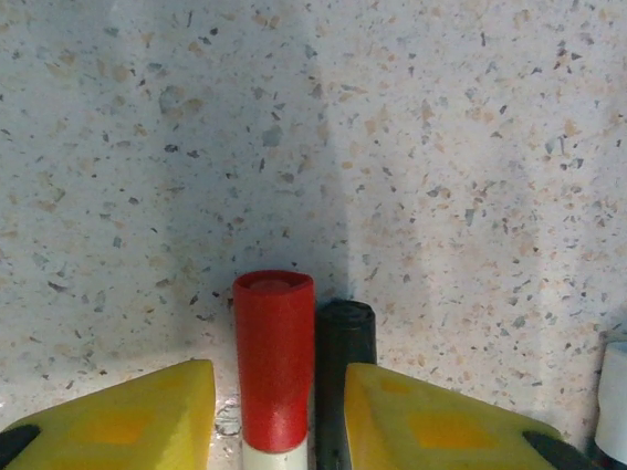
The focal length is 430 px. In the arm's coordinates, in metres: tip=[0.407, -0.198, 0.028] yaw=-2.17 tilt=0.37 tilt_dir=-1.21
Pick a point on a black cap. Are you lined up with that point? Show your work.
Black cap: at (345, 326)
Where the gripper would land: (278, 385)
Gap right in the image ≈ 0.016 m
Gap up in the image ≈ 0.011 m
Image right, in the arm's axes = (cos(yaw), sin(yaw)) = (cos(-2.17), sin(-2.17)) = (-0.564, -0.826)
Image up, in the arm's axes = (-sin(yaw), cos(yaw)) = (0.826, -0.564)
Move = gap right · image right + gap up · image up = 0.016 · (-0.564, -0.826) + 0.011 · (0.826, -0.564) = (0.000, -0.019) m
Target = tip + move = (0.407, -0.198) + (0.000, -0.019) = (0.407, -0.217) m
Distance to move = √(0.000² + (-0.019)²) = 0.019 m
Lined up (within 0.02 m)? 0.019 < 0.02, so yes
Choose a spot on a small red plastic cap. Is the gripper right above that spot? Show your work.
Small red plastic cap: at (274, 300)
Where the gripper would land: (278, 385)
Gap right in the image ≈ -0.001 m
Gap up in the image ≈ 0.020 m
Image right, in the arm's axes = (cos(yaw), sin(yaw)) = (cos(-2.17), sin(-2.17)) = (-0.564, -0.826)
Image up, in the arm's axes = (-sin(yaw), cos(yaw)) = (0.826, -0.564)
Move = gap right · image right + gap up · image up = -0.001 · (-0.564, -0.826) + 0.020 · (0.826, -0.564) = (0.017, -0.010) m
Target = tip + move = (0.407, -0.198) + (0.017, -0.010) = (0.424, -0.208) m
Distance to move = √(0.017² + (-0.010)²) = 0.01972 m
Lined up (within 0.02 m)? 0.01972 < 0.02, so yes
